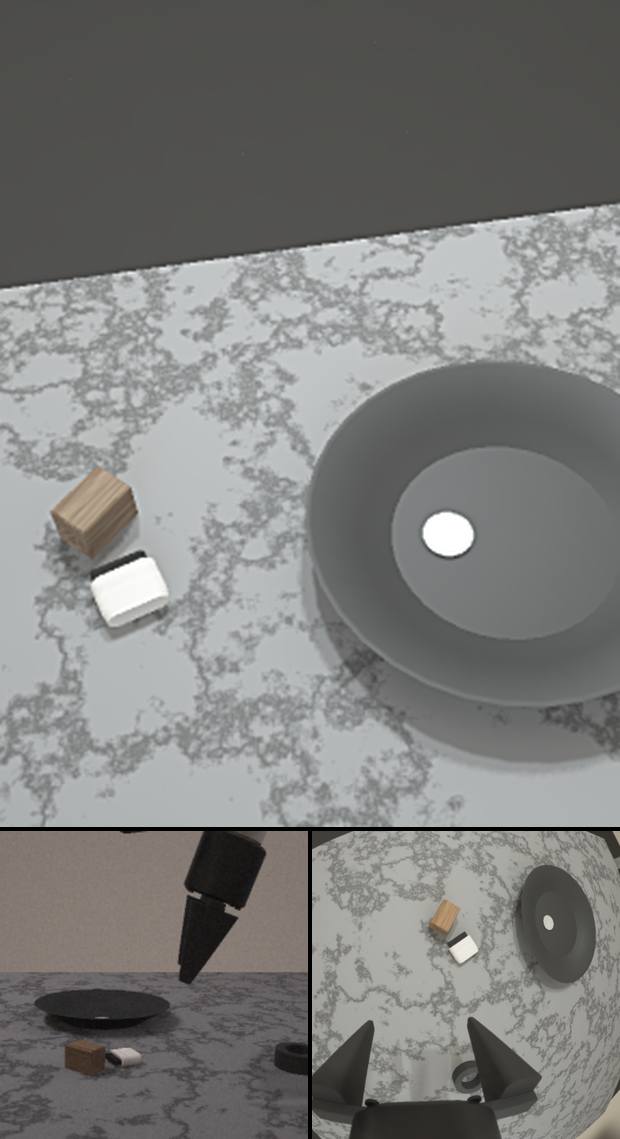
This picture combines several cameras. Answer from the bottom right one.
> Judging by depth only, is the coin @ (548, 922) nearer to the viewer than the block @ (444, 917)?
No.
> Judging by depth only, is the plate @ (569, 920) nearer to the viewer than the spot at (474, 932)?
No.
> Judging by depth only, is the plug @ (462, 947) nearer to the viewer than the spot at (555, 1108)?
Yes.
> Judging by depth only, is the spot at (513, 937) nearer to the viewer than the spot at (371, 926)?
No.
